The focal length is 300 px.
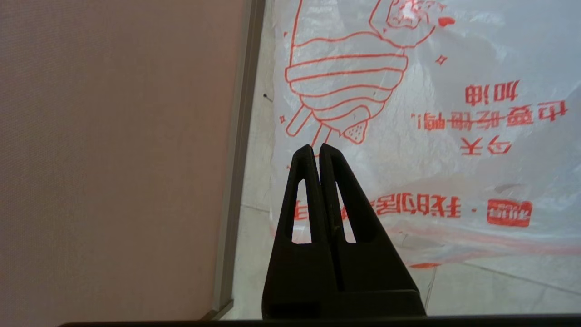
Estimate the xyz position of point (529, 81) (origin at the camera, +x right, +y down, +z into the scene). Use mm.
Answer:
(239, -87, 294)

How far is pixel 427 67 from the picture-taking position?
1.070ft

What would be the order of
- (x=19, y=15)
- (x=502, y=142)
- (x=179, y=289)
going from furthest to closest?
(x=179, y=289) → (x=502, y=142) → (x=19, y=15)

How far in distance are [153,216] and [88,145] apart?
121mm

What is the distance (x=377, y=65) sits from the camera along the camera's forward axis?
32.7 centimetres

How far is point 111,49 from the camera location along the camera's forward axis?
26.2 cm

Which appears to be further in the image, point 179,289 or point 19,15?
point 179,289

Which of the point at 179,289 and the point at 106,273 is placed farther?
the point at 179,289

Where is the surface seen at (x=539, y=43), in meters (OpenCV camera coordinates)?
(0.242, -0.121, 0.286)

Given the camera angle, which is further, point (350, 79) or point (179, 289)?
point (179, 289)

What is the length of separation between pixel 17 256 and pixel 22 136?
0.324 feet

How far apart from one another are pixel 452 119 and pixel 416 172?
2.80 inches

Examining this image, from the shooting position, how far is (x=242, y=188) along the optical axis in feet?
1.59

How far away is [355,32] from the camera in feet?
1.01

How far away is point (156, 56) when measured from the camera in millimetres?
303

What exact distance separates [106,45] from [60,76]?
0.05 m

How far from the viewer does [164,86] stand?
32.2 centimetres

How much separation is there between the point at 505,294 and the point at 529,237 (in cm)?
10.2

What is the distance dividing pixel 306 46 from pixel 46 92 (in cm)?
23.1

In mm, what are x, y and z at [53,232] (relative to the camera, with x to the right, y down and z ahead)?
(-208, 56, 257)

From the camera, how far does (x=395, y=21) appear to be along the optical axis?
31.4cm

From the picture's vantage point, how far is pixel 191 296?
1.515ft

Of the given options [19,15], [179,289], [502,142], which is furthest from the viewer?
[179,289]
